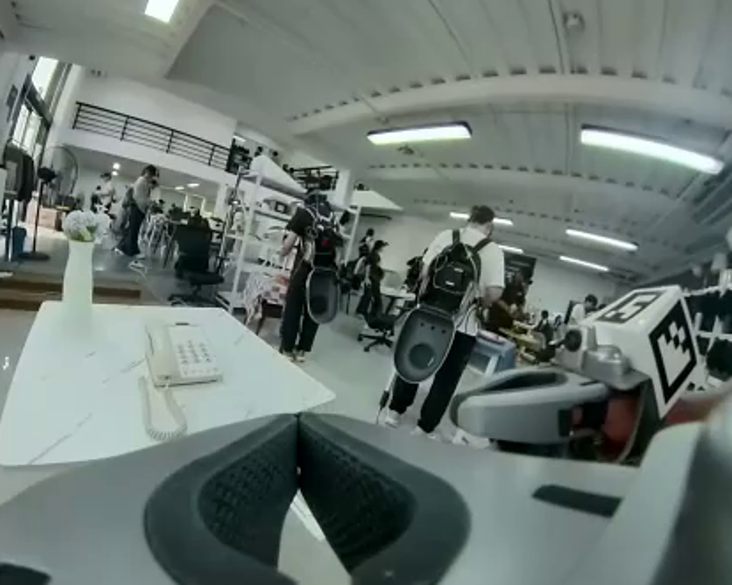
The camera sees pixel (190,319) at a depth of 82 centimeters.
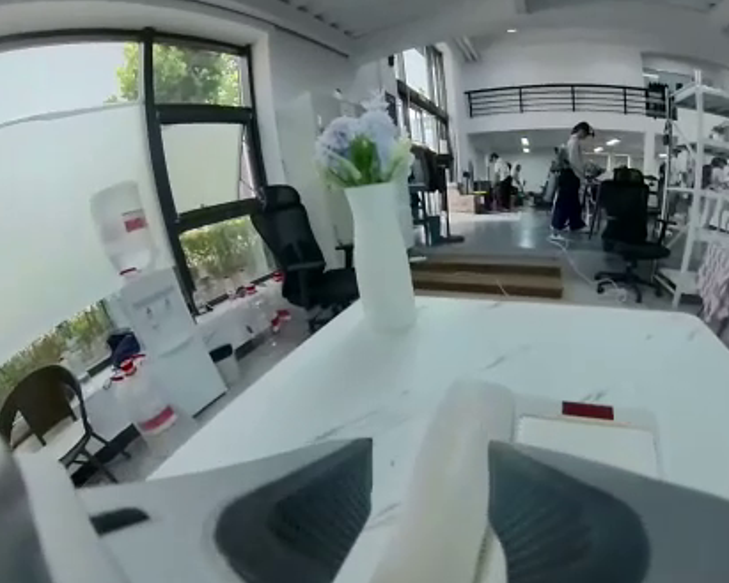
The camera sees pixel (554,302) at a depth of 192 centimeters.
